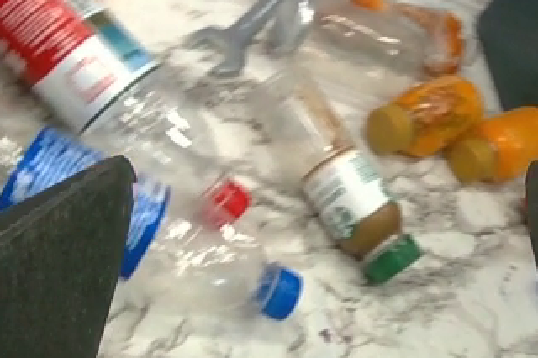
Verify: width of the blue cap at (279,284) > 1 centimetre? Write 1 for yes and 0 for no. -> 1
